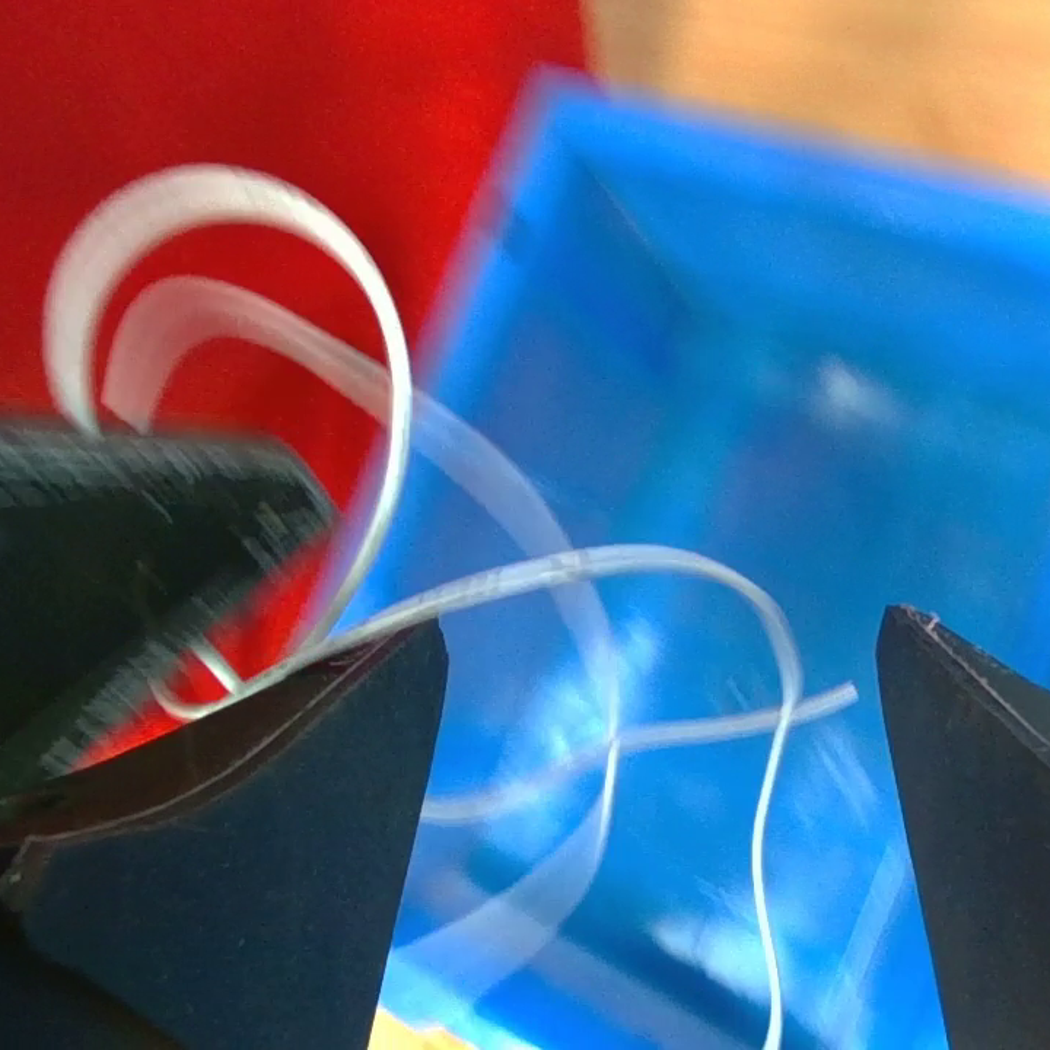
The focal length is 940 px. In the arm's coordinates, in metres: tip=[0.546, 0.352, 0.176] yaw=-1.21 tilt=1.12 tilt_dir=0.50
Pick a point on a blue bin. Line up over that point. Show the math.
Blue bin: pixel (824, 366)
Going straight down, the gripper lands at: (795, 676)
Error right in the image ≈ 0.013 m
Error up in the image ≈ 0.094 m
Image right, in the arm's axes = (cos(yaw), sin(yaw)) = (cos(-1.21), sin(-1.21)) = (0.353, -0.936)
Image up, in the arm's axes = (-sin(yaw), cos(yaw)) = (0.936, 0.353)
Move = error right * image right + error up * image up = 0.013 * (0.353, -0.936) + 0.094 * (0.936, 0.353) = (0.093, 0.021) m
Target = tip + move = (0.546, 0.352) + (0.093, 0.021) = (0.639, 0.373) m
Length of the move = sqrt(0.093^2 + 0.021^2) = 0.095 m
Lined up already (within 0.02 m)? 0.095 >= 0.02, so no
